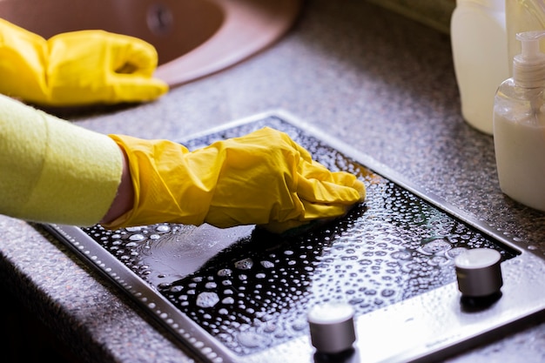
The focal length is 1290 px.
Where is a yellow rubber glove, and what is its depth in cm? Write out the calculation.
Pixel: (235, 184)
Edge pixels: (133, 179), (363, 187)
Apparent size = √((363 - 133)² + (187 - 179)²) = 230 px
Physical size ≈ 24.4 cm
Distance from the camera = focal length · physical size / apparent size = 1290 · 24.4 / 230 = 136.9 cm
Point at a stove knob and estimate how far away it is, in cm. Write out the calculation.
Pixel: (332, 327)
Edge pixels: (330, 303), (333, 353)
Apparent size = √((333 - 330)² + (353 - 303)²) = 50 px
Physical size ≈ 4.7 cm
Distance from the camera = focal length · physical size / apparent size = 1290 · 4.7 / 50 = 121.3 cm
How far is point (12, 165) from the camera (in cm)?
122.8
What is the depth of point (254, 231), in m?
1.439
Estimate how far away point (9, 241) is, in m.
1.479
